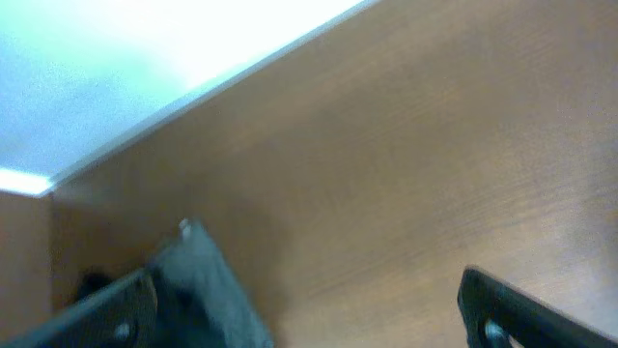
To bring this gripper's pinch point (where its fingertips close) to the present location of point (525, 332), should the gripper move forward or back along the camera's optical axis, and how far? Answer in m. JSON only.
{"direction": "back", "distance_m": 0.028}

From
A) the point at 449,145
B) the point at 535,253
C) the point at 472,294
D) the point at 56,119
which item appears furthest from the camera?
the point at 56,119

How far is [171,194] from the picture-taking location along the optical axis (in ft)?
1.837

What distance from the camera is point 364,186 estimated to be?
0.442 metres

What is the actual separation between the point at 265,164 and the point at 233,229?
0.114m

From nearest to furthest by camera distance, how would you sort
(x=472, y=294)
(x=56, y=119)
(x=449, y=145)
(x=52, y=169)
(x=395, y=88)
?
(x=472, y=294) → (x=449, y=145) → (x=395, y=88) → (x=56, y=119) → (x=52, y=169)

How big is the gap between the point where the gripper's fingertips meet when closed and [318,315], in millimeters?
359

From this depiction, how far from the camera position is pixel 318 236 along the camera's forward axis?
447 mm

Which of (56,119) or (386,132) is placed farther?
(56,119)

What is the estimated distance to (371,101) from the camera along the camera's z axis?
47.1 centimetres

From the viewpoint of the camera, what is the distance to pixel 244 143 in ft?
1.747

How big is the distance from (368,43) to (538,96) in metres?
0.247

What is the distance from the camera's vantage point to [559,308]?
333mm

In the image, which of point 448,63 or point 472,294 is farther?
point 448,63

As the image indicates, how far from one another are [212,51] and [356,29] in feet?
0.789

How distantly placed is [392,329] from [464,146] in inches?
9.82

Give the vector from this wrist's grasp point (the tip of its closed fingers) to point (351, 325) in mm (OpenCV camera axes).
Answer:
(52, 160, 306)

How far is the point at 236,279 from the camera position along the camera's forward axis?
1.540ft

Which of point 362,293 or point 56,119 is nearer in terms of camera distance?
point 362,293

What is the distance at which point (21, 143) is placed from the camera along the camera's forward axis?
555mm

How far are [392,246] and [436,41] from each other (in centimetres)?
30.4

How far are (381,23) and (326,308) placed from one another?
17.22 inches

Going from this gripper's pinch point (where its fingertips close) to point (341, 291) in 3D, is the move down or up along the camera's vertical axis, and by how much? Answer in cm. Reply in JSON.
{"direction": "down", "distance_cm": 12.2}

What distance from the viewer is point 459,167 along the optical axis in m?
0.404

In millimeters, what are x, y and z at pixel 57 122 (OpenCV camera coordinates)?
(-441, -90, 540)

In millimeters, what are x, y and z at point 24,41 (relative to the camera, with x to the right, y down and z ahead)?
(-374, -174, 406)

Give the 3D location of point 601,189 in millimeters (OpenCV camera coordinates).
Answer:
(324, 18, 346)
